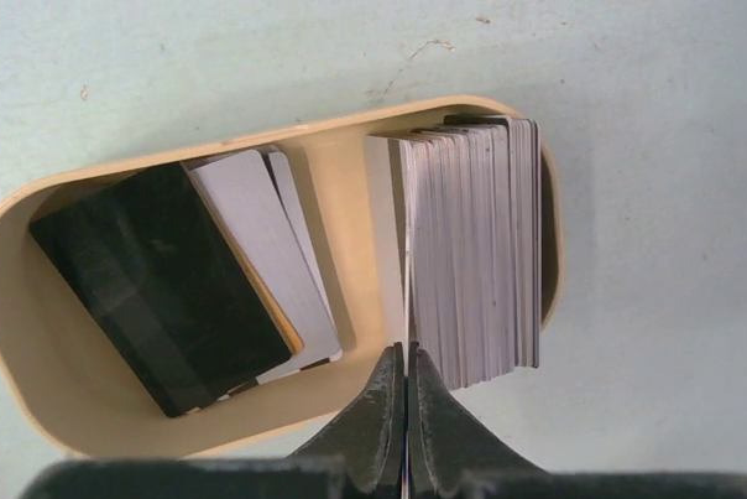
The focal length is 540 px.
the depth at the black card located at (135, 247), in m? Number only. 0.183
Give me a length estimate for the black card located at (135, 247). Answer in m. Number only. 0.085
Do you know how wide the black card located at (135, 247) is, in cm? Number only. 5.2
